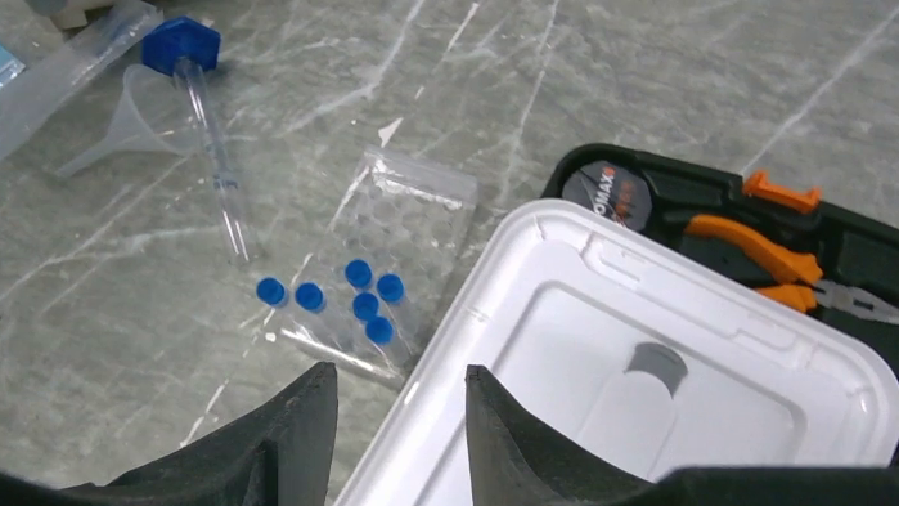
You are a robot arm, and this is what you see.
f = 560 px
gripper tip distance to the blue-capped test tube at <389, 283>: 127 millimeters.
the white lid lateral position vs fingertips: 92 millimeters right.
the white lid ahead of fingertips along the tool axis: 121 millimeters.
